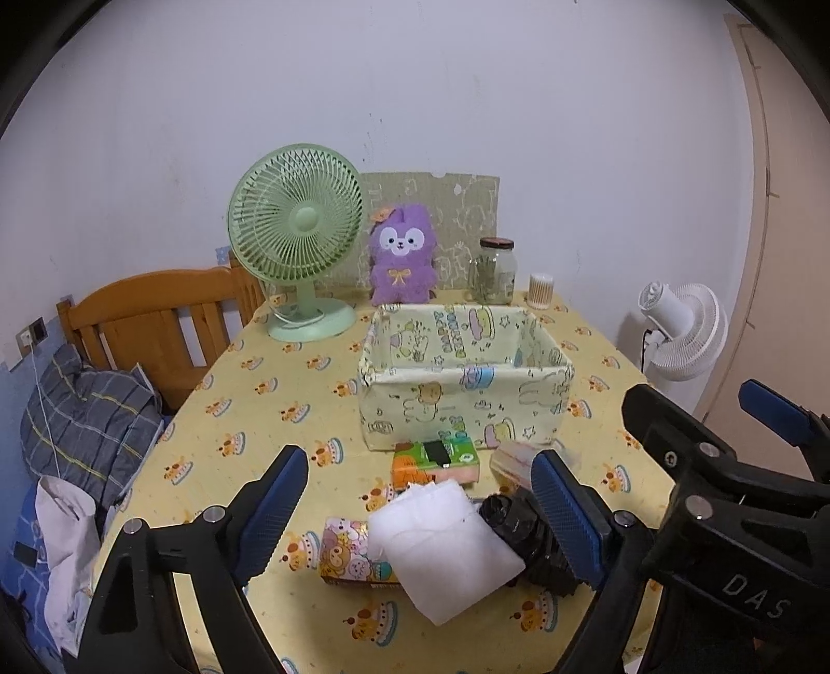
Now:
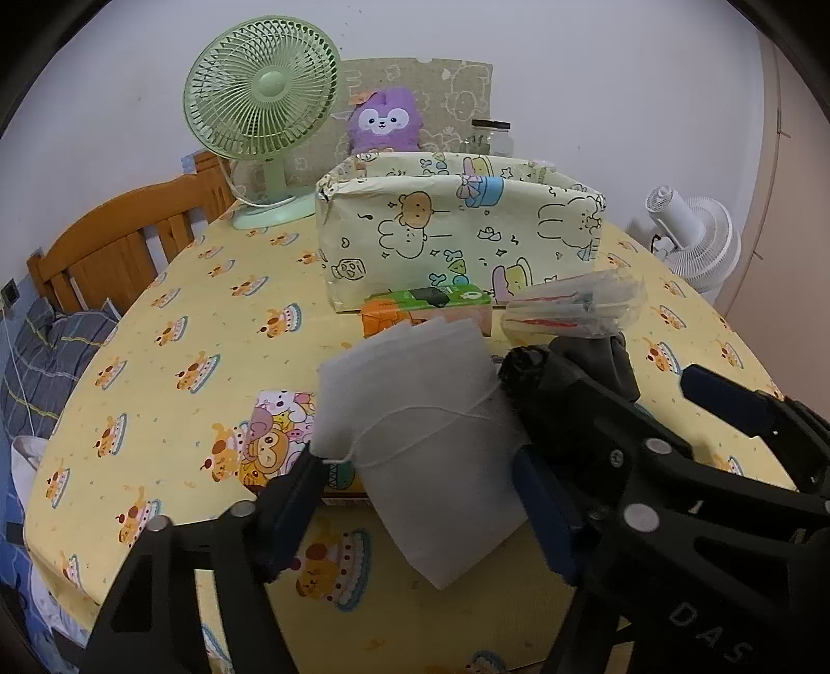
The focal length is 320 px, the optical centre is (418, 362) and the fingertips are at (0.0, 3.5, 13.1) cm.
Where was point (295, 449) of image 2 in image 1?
[355, 557]
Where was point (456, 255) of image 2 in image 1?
[458, 419]
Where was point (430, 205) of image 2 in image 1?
[440, 390]
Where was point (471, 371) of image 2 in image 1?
[461, 516]
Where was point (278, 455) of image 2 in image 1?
[343, 560]
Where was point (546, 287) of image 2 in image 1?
[520, 448]
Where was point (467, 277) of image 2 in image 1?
[466, 433]
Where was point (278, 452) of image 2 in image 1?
[344, 558]
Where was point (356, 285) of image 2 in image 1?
[386, 437]
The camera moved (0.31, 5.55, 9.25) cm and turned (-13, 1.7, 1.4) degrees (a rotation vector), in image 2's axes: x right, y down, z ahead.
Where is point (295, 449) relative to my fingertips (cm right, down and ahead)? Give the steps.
Same point in image 1: (355, 557)
Lens distortion: large, but it mostly cancels out here
With the camera's turn undone = (355, 557) rotated by (13, -1.7, -1.4) degrees = (355, 470)
Shift in x = 355 - 295 = 60 px
Pixels from centre = 355 - 418 = -63 px
Depth = (focal length * move right - pixels from centre * move ahead) / shift = (320 * 0.31 - (-63) * 9.25) / 60 = (99.2 - (-582.75)) / 60 = 681.95 / 60 = 11.4 cm
Right of the camera: about -4.8 cm
Down from the camera: about 3.4 cm
From the fingertips = (right, down, depth) - fingertips = (-4.8, 3.4, 11.4) - (0.0, 3.5, 13.1) = (-4.8, -0.1, -1.7) cm
Would closing now pinch that exact spot? maybe
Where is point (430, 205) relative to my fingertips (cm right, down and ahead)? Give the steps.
Same point in image 1: (440, 390)
Lens distortion: too large to triangulate
Depth: about 17.5 cm
Right of the camera: about 0.7 cm
Down from the camera: about -9.4 cm
From the fingertips = (right, down, depth) - fingertips = (0.7, -9.4, 17.5) - (0.0, 3.5, 13.1) = (0.7, -12.9, 4.4) cm
Would closing now pinch that exact spot? no
